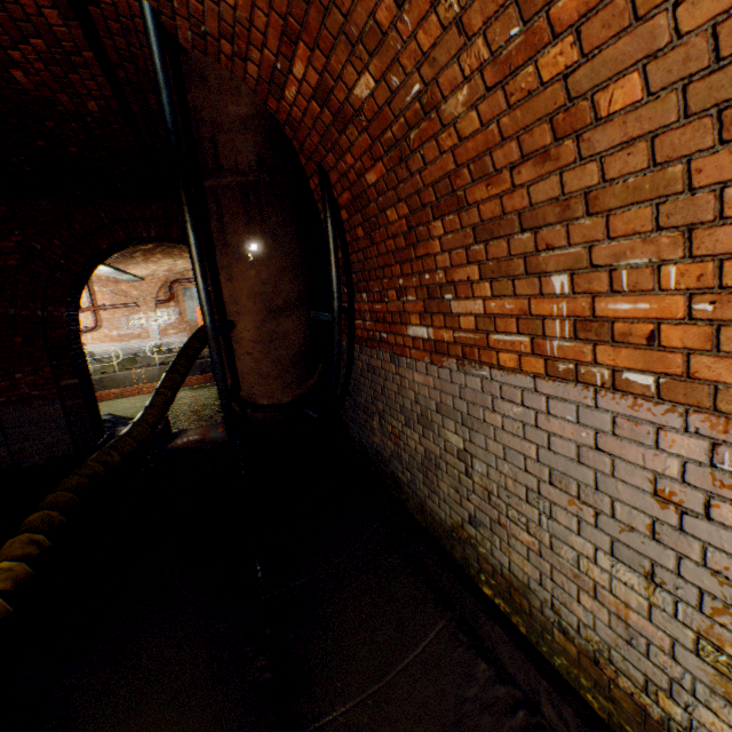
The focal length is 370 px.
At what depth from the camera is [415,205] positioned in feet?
7.32

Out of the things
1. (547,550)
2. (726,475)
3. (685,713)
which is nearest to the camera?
(726,475)

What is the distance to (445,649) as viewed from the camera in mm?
2506

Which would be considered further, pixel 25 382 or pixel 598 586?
pixel 25 382

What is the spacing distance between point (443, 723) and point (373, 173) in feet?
11.3

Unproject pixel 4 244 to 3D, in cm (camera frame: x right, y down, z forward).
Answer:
(-580, -195, 586)

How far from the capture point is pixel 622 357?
4.39 ft

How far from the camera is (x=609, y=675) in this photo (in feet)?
5.53

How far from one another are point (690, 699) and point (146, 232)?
26.8ft

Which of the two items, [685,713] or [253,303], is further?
[253,303]

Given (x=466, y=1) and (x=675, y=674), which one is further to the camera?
(x=675, y=674)

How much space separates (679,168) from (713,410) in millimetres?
719

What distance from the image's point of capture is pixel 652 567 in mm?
1401

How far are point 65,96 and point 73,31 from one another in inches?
36.8

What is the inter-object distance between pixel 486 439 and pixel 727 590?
115 centimetres

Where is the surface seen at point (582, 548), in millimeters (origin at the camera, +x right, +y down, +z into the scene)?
(1003, 844, 1693)

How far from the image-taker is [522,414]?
1889mm

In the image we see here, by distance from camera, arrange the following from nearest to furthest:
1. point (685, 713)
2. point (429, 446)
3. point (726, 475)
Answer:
point (726, 475) → point (685, 713) → point (429, 446)

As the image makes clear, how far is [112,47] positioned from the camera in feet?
9.02

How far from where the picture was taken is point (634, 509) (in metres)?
1.42

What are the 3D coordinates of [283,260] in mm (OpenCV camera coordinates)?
(-691, -881, 3049)

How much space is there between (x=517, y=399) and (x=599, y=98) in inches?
49.7

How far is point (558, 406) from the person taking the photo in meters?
1.66
